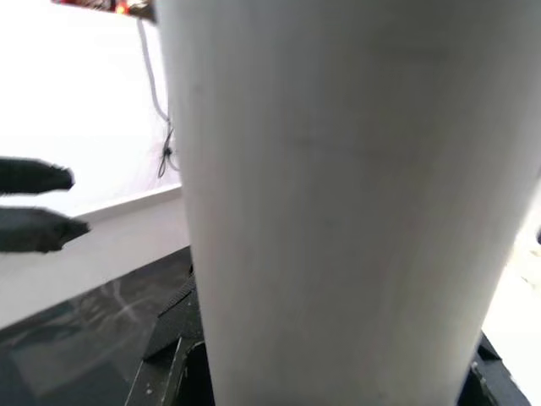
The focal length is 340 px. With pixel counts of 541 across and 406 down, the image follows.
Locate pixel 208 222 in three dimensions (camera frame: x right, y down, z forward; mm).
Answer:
(-9, 4, 52)

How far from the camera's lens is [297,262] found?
0.047 metres

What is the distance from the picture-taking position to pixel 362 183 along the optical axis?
0.138 ft

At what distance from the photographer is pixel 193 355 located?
0.062 metres

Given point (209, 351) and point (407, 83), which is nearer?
point (407, 83)

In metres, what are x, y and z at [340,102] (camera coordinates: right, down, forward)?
(0.008, -0.011, 0.039)

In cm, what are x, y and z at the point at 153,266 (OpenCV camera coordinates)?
(-11.9, 6.9, 35.0)

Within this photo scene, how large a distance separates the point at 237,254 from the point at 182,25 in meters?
0.032

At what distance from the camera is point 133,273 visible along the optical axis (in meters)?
0.336

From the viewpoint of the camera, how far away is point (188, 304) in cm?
7.1

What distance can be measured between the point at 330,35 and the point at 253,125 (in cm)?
1.4

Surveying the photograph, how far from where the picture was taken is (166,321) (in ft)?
0.225

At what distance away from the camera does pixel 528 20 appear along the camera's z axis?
0.118ft

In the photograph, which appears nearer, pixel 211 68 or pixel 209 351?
pixel 211 68

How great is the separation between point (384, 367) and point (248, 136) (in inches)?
1.64

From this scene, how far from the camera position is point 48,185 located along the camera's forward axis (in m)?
0.262

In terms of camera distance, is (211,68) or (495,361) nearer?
(211,68)

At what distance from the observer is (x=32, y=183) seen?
0.255 meters

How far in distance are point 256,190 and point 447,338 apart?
39 mm

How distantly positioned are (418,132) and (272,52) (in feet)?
0.064

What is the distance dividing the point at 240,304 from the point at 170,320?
2.2 centimetres
